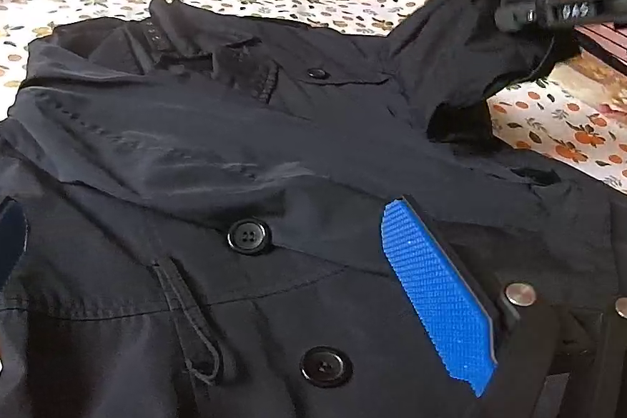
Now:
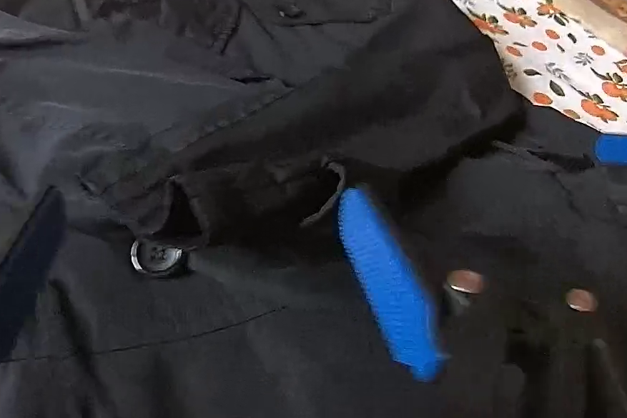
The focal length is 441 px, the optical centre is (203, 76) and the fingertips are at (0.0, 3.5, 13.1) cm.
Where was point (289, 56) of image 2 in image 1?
[320, 109]
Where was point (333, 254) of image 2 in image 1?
[375, 240]
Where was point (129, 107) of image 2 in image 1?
[204, 138]
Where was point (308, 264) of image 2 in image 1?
[356, 243]
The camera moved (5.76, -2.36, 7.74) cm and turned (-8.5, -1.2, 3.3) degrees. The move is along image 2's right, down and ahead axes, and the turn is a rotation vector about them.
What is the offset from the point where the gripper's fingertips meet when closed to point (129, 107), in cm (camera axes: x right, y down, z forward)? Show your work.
Match in image 1: (204, 138)
Lens distortion: small
With the camera's turn undone = (204, 138) rotated by (8.5, 1.2, -3.3) degrees = (215, 72)
Shift in x = 215 − 129 = 86 px
Pixels from centre = 215 − 203 = 12 px
Depth = (focal length × move right − pixels from centre × move ahead) ÷ shift = (441 × 5.76 − 12 × 7.74) ÷ 86 = (2540.16 − 92.88) ÷ 86 = 2447.28 ÷ 86 = 28.5 cm
Right of the camera = (x − centre x) × depth ÷ focal length = (129 − 203) × 28.5 ÷ 441 = -4.8 cm
Down from the camera = (y − centre y) × depth ÷ focal length = (107 − 76) × 28.5 ÷ 441 = 2.0 cm
From the fingertips = (right, down, depth) − fingertips = (-4.8, 2.0, 28.5) − (0.0, 3.5, 13.1) = (-4.8, -1.5, 15.4) cm
Is that point where the fingertips would close? no
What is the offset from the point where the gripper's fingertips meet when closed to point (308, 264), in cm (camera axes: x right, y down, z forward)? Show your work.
Match in image 1: (356, 243)
Lens distortion: significant, but it mostly cancels in the depth
With the camera's turn undone = (356, 243) rotated by (8.5, 1.2, -3.3) degrees = (367, 164)
Shift in y = 164 − 264 = -100 px
Pixels from centre = 164 − 76 = 88 px
Depth = (focal length × move down − pixels from centre × move ahead) ÷ shift = (441 × (-2.36) − 88 × 7.74) ÷ (-100) = (-1040.76 − 681.12) ÷ (-100) = -1721.88 ÷ (-100) = 17.2 cm
Right of the camera ≈ 4.5 cm
Down from the camera ≈ 8.0 cm
From the fingertips = (right, down, depth) − fingertips = (4.5, 8.0, 17.2) − (0.0, 3.5, 13.1) = (4.5, 4.5, 4.1) cm
Is that point where the fingertips would close? no
